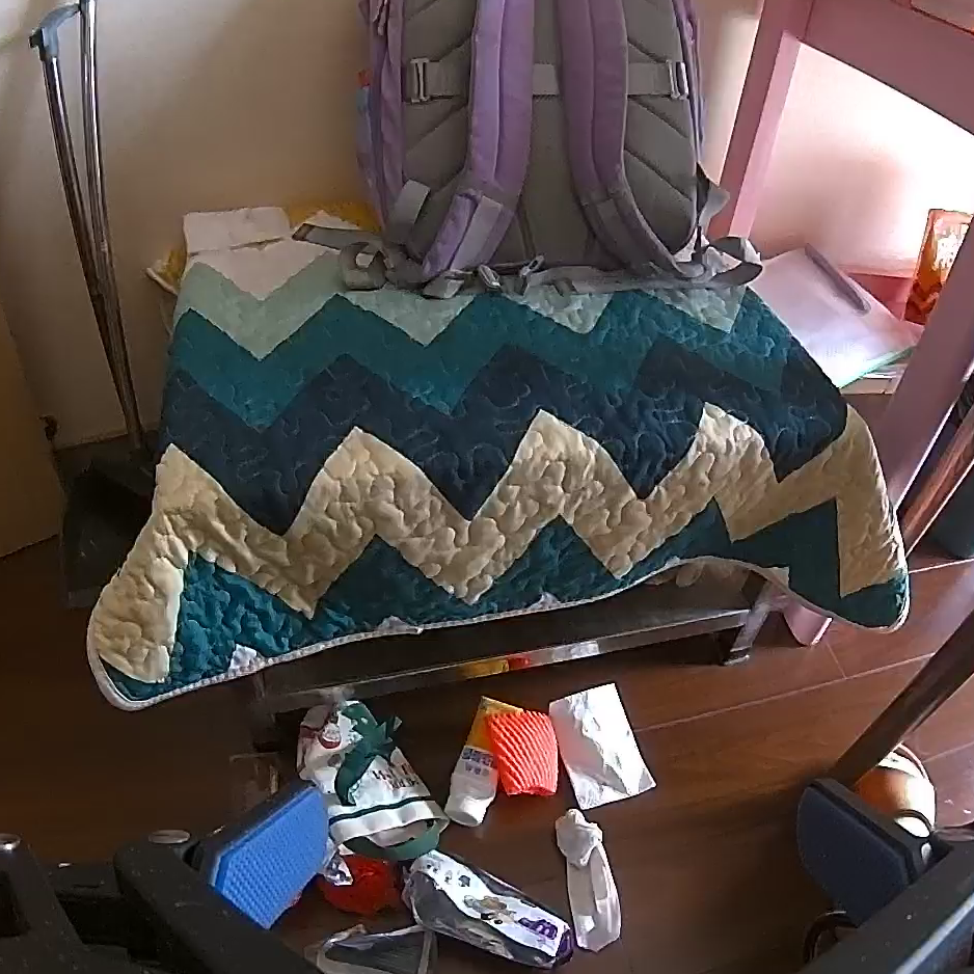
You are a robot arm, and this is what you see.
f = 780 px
Q1. Imagine looking back at the camera from the far side of the scene. Would the metal-handled dustpan be on your left or right compared to the silver wrapper?
A1. right

Q2. If the metal-handled dustpan were in the middle of the frame, which direction, left or right, would the camera turn to put the silver wrapper there instead?
A2. right

